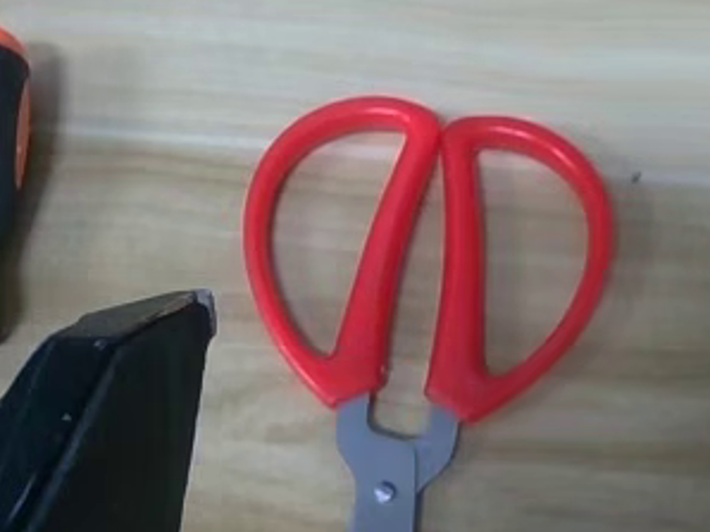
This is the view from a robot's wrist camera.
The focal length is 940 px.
* **depth reading for the point at <48, 70>:** 10.2 in
* **depth reading for the point at <708, 261>:** 8.6 in
* **depth reading for the point at <675, 390>:** 8.0 in
* **depth reading for the point at <553, 258>:** 8.7 in
